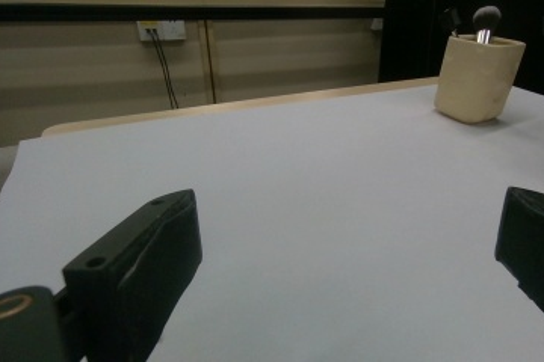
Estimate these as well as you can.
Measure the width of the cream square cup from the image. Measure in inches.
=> 3.8
